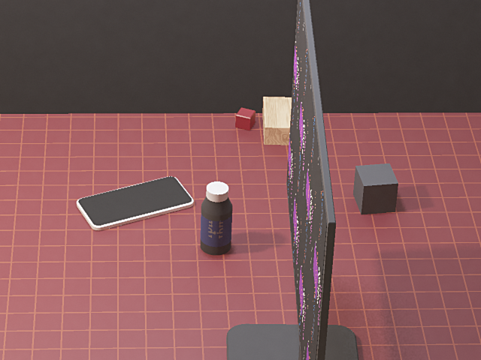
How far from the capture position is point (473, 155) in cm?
260.0

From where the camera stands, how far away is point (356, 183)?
2478 mm

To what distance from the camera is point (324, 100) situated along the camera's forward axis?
9.940 feet

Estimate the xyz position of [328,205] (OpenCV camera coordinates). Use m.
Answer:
(0.089, 0.025, 1.708)

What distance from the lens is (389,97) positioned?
3.034 meters

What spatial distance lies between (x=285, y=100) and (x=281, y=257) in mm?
363

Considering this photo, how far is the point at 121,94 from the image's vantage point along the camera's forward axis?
9.839ft

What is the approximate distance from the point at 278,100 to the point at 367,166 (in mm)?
239

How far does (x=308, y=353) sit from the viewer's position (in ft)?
6.210

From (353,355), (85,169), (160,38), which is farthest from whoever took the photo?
(160,38)

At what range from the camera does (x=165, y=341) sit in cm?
222.0

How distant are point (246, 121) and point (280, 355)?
1.771ft

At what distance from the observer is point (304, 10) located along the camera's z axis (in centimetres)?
203.1

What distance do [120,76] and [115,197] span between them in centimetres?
55.3

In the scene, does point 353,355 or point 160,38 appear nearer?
point 353,355

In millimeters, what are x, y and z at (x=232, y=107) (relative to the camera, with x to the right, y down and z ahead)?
(-14, -129, 3028)

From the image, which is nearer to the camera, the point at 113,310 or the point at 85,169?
the point at 113,310
